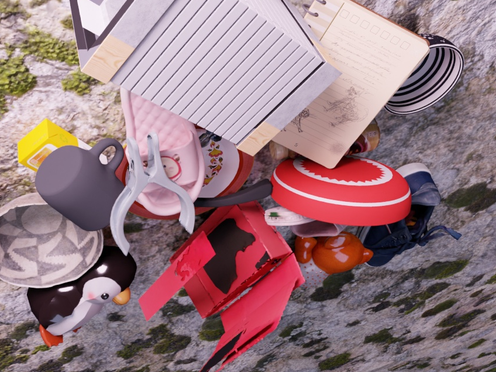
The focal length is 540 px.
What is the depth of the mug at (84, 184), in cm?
70.9
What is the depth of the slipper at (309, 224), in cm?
89.6
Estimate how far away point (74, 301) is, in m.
0.842
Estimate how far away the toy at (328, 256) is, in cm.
107.5
